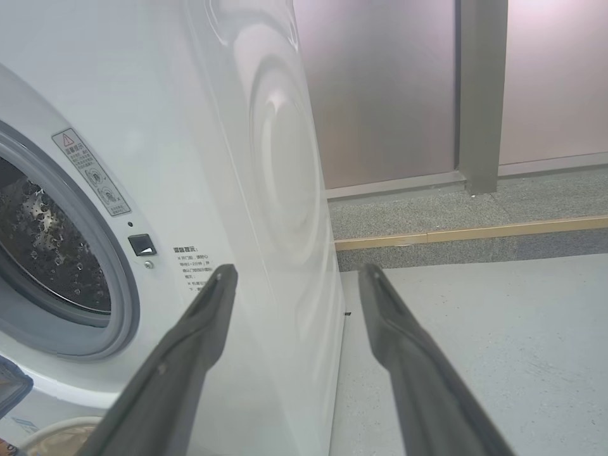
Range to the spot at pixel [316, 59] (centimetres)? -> Seen from the camera, the spot at pixel [316, 59] lies at a depth of 109.0 centimetres.
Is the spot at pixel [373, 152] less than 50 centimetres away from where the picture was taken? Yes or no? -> no
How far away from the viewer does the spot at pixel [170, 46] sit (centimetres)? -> In camera coordinates, the spot at pixel [170, 46] has a depth of 19.7 centimetres.
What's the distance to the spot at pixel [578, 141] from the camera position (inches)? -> Seen from the camera, the spot at pixel [578, 141] lies at a depth of 40.9 inches.
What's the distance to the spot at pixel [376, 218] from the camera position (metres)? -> In this image, the depth of the spot at pixel [376, 218] is roughly 1.050 metres.
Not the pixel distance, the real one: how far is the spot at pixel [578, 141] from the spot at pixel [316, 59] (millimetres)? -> In the real scene, the spot at pixel [578, 141] and the spot at pixel [316, 59] are separated by 937 millimetres, point to point.
